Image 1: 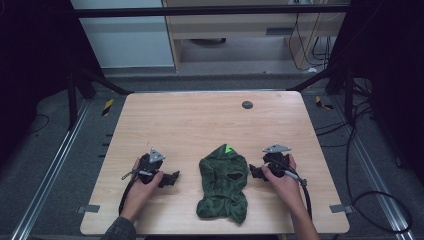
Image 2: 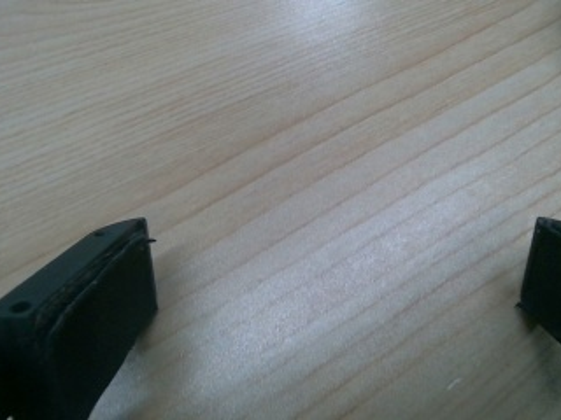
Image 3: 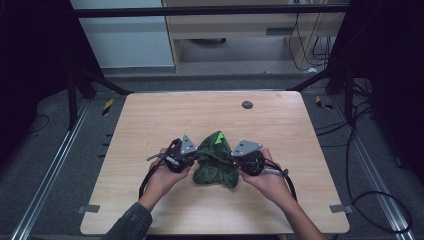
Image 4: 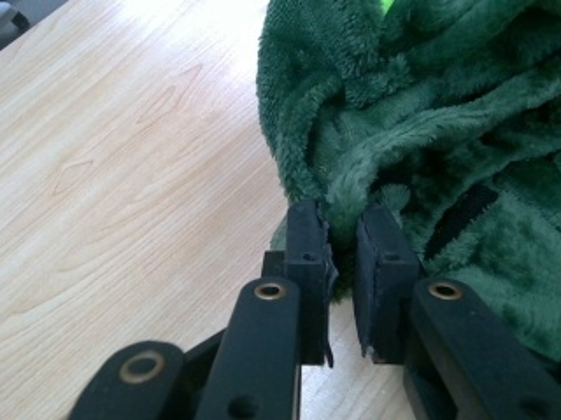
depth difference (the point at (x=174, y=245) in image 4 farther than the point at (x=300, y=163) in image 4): 10.5 centimeters
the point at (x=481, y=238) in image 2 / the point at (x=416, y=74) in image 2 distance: 6.1 centimeters
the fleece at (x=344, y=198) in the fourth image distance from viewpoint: 9.2 centimeters
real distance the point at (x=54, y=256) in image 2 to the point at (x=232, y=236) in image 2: 4.7 centimeters
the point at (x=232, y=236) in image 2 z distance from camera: 10.4 centimeters
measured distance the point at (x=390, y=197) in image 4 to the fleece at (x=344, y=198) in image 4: 2.1 centimeters
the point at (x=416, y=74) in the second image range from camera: 12.7 centimeters
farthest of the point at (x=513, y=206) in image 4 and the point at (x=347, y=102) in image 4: The point at (x=513, y=206) in image 4
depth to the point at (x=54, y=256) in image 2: 10.4 centimeters
